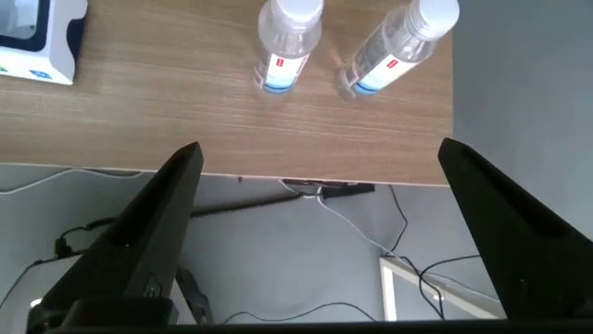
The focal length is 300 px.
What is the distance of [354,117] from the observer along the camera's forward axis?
448 millimetres

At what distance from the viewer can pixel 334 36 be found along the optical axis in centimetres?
44.5

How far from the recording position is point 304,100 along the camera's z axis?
17.18 inches

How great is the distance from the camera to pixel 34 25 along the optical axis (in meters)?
0.33

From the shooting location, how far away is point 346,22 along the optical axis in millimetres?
448

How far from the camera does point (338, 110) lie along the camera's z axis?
1.460 ft

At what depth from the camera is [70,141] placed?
374 mm
